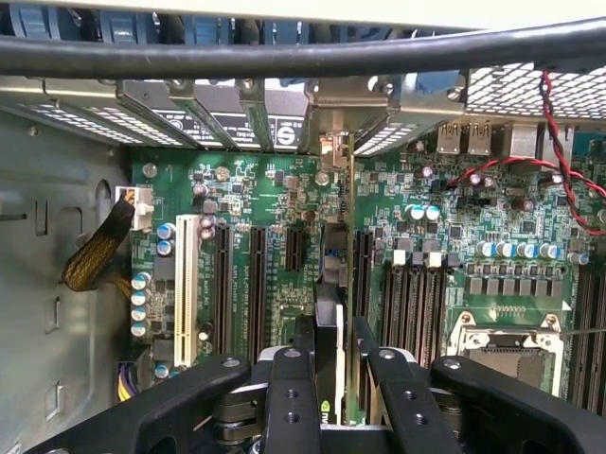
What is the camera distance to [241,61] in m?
0.073

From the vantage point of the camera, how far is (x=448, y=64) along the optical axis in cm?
7.3

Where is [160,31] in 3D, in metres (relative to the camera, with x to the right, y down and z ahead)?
(-0.038, -0.053, 0.098)

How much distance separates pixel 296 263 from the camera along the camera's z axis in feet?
0.718

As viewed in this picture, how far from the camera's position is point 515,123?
0.194 meters

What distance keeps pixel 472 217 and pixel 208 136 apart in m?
0.160

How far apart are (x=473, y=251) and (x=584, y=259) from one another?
0.067 metres

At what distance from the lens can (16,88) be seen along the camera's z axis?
103 mm

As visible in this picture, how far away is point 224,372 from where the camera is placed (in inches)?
3.86

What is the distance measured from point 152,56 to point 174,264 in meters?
0.159

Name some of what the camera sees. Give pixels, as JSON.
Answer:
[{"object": "gpu", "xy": [328, 312]}]

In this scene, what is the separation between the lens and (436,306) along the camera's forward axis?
0.226 metres

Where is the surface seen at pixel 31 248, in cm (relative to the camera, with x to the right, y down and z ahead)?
(-10.6, 0.7, 14.4)

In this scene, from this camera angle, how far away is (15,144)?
0.433 ft

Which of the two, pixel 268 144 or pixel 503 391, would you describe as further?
pixel 268 144

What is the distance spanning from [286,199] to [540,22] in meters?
0.163

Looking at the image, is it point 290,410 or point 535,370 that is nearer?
point 290,410

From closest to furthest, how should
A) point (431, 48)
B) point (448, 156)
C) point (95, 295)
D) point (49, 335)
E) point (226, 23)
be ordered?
point (431, 48), point (226, 23), point (49, 335), point (95, 295), point (448, 156)
